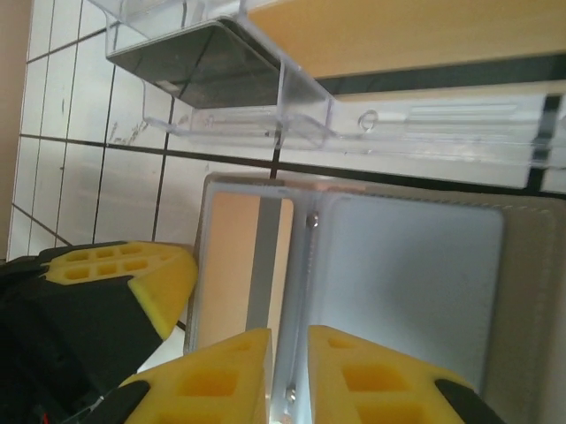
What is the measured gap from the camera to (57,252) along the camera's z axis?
169 mm

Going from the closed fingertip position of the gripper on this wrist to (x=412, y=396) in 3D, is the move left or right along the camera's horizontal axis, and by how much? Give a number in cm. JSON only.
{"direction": "right", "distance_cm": 2.0}

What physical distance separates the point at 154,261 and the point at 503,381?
0.463 ft

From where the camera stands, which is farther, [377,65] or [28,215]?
[28,215]

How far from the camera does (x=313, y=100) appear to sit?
0.137m

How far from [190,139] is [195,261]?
7.4 cm

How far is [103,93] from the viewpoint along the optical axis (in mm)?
298

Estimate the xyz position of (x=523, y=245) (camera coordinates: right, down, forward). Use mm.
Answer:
(67, 8, 96)

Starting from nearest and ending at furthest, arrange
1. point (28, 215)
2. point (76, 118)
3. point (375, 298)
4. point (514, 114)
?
1. point (514, 114)
2. point (375, 298)
3. point (76, 118)
4. point (28, 215)

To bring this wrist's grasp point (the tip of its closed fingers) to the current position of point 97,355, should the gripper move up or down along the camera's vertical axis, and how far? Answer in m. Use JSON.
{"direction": "down", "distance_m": 0.024}

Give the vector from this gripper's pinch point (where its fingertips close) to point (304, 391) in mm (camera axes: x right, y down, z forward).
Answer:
(7, 38, 49)

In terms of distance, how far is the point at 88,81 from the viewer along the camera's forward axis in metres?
0.323

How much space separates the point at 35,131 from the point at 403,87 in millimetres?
483

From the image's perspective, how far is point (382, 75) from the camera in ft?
0.357

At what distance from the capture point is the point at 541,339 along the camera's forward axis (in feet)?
0.304

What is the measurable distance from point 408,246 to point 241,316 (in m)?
0.083

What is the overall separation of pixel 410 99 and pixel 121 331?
14.6 centimetres

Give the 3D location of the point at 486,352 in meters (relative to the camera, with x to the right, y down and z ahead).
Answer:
(0.060, 0.040, 0.101)

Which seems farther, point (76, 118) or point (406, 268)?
point (76, 118)

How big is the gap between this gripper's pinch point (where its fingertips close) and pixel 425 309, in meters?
0.049

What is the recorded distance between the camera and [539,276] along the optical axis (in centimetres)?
9.4

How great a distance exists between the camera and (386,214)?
0.124 meters

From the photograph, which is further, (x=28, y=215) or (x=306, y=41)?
(x=28, y=215)

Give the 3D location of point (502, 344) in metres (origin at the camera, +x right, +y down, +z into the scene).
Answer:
(0.063, 0.037, 0.098)

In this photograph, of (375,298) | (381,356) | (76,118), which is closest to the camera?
(381,356)

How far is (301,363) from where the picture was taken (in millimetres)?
144

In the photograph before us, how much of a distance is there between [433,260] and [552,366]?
40mm
